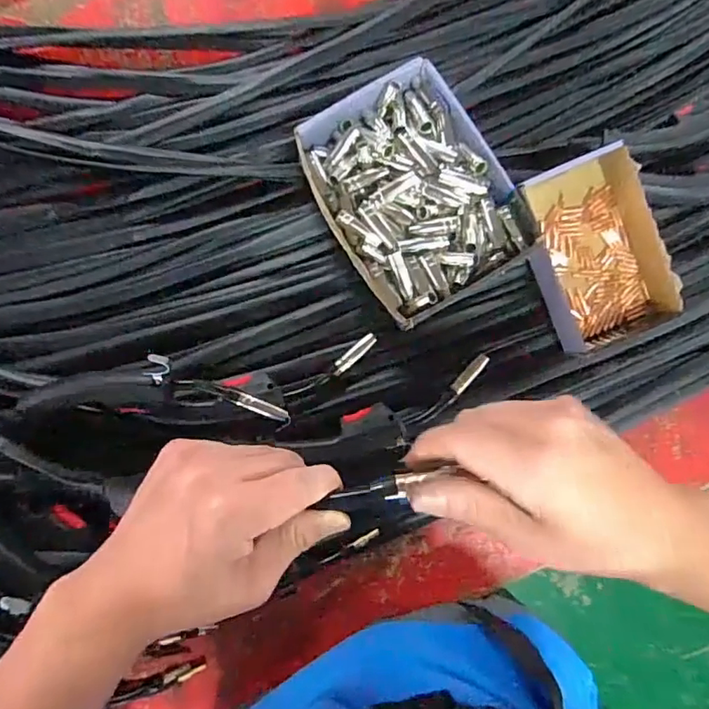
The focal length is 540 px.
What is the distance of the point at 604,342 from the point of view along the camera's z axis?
24.59 inches

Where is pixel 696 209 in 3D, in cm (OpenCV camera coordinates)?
(40.5, -17.1, 64.3)

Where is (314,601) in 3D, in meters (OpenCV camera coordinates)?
(-0.047, 0.286, 0.629)

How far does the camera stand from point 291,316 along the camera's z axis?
0.63 metres

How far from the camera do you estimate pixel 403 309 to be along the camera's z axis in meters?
0.58

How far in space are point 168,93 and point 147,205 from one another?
0.14 meters

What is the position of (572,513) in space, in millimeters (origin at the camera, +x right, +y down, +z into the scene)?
(112, 81, 278)

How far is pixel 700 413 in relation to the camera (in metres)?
0.68

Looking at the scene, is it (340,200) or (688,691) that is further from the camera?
(688,691)

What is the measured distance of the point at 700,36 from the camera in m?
0.71

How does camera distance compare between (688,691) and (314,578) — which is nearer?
(314,578)

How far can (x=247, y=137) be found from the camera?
0.67 metres

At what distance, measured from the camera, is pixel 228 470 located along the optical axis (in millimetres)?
287

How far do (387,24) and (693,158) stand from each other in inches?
16.08

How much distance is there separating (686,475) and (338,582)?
17.43 inches

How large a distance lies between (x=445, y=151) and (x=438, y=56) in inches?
7.24

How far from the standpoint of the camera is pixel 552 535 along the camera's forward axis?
0.28 m

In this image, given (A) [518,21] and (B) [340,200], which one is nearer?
(B) [340,200]

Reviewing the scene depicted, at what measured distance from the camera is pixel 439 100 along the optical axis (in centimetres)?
60.7

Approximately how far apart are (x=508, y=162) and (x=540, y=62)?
149mm

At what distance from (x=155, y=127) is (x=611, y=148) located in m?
0.52

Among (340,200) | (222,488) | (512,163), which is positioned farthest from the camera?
(512,163)

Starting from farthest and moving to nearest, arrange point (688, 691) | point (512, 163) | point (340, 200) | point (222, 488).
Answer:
point (688, 691), point (512, 163), point (340, 200), point (222, 488)
